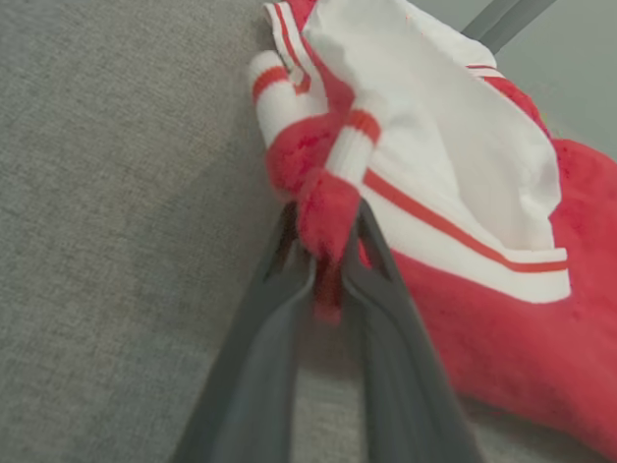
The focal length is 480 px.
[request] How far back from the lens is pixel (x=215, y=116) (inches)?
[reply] Roughly 6.9 inches.
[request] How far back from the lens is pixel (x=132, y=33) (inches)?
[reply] Roughly 6.8 inches.
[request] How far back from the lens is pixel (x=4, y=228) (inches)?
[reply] Roughly 4.9 inches.
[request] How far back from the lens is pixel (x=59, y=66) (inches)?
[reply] Roughly 5.9 inches.
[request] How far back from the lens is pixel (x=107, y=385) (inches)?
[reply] Roughly 4.9 inches.
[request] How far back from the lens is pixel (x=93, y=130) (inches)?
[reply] Roughly 5.8 inches.
